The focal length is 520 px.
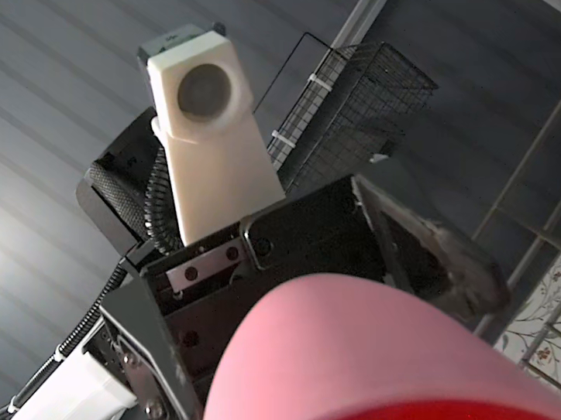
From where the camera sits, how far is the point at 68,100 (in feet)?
2.426

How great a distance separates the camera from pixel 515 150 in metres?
0.798

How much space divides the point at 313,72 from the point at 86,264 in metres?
0.431

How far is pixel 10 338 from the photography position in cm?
76.3

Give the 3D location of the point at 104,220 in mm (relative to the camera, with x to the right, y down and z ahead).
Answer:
(-109, 6, 303)

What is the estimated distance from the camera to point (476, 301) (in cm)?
17.3

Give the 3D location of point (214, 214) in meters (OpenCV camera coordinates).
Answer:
(-0.031, 0.002, 0.225)

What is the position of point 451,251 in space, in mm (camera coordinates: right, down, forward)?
(50, 12, 171)

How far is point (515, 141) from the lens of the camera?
31.35 inches

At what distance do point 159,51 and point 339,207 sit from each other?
0.304 feet

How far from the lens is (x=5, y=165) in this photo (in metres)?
0.740

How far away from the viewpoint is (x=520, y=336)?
2.294 ft

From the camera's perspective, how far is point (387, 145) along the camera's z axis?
0.625 m

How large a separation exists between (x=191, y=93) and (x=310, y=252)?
77 millimetres

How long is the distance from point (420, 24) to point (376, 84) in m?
0.102

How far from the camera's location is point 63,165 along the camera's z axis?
0.747m

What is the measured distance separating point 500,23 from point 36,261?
74.3cm

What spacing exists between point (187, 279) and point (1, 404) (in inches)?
29.02
